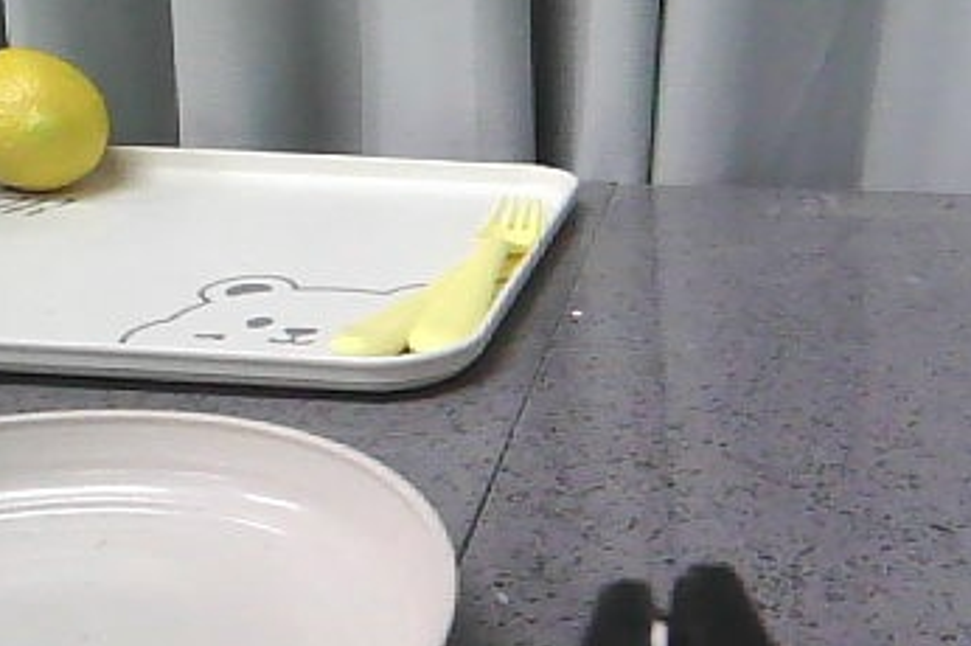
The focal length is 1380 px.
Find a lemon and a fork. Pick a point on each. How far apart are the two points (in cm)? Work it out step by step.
Lemon: pixel (29, 116), depth ≈ 62.5 cm
Fork: pixel (453, 307), depth ≈ 49.0 cm
Gap across the image ≈ 22.6 cm
Depth gap = 62.5 - 49.0 = 13.5 cm
Straight-line distance = √(gap across the image² + depth gap²) = √(22.6² + 13.5²) = 26.3 cm
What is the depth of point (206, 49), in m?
0.717
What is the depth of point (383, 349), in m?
0.458
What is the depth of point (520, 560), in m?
0.349
